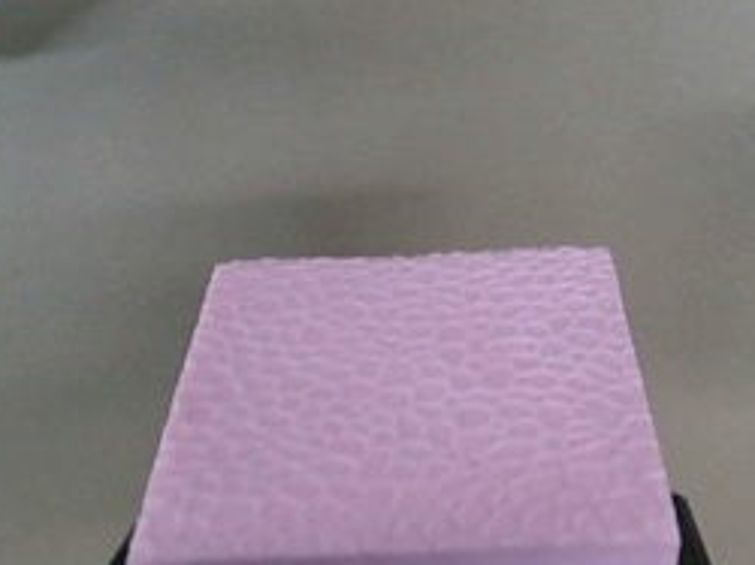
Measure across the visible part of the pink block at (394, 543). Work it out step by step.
Physical span ≈ 5.7 cm
Endpoints: (134, 543), (674, 543)
Span in the image = 674 − 134 = 540 px
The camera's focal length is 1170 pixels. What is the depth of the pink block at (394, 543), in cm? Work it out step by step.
Distance = focal length × physical span ÷ span in the image = 1170 × 5.7 ÷ 540 = 12.3 cm
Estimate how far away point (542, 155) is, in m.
0.283
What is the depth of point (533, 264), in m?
0.175
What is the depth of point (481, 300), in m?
0.164
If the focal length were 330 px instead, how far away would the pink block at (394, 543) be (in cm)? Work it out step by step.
Distance = focal length × physical span ÷ span in the image = 330 × 5.7 ÷ 540 = 3.5 cm
